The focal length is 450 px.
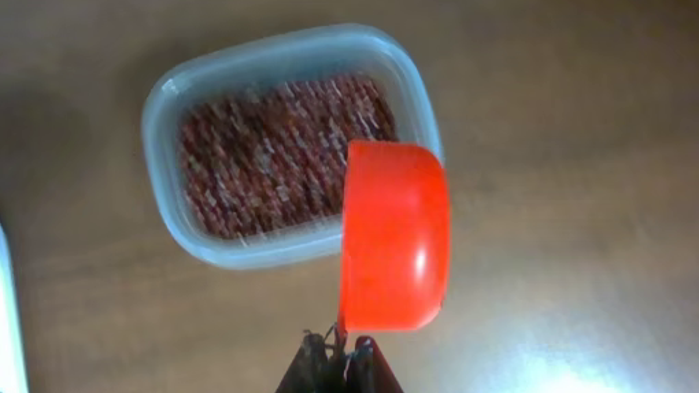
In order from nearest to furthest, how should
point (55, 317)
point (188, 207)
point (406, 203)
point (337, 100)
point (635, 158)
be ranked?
1. point (406, 203)
2. point (188, 207)
3. point (337, 100)
4. point (55, 317)
5. point (635, 158)

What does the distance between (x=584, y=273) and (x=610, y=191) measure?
64 millimetres

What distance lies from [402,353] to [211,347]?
0.431 feet

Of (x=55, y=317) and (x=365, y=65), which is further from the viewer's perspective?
(x=55, y=317)

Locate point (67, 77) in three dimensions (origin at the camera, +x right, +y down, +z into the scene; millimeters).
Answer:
(-208, -88, 325)

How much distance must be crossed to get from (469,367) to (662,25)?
11.92 inches

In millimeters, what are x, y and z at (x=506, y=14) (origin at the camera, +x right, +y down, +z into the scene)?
(121, -141, 342)

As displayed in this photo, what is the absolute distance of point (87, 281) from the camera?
1.006 ft

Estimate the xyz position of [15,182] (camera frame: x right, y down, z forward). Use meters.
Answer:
(-0.239, -0.010, 0.314)

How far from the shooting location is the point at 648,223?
0.33 meters

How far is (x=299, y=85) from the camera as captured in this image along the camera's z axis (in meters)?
0.28

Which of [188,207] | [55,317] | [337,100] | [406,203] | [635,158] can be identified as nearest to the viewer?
[406,203]

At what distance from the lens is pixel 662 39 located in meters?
0.34

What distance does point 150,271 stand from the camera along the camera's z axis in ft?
1.01

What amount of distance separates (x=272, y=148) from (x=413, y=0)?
6.74 inches

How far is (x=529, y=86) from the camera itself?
13.20 inches

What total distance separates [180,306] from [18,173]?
152mm

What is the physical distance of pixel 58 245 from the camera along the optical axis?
1.014ft

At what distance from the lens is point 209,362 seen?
0.30 metres

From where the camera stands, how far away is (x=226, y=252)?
0.783 ft

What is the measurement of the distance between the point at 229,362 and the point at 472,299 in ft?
0.57

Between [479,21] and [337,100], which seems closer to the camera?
[337,100]
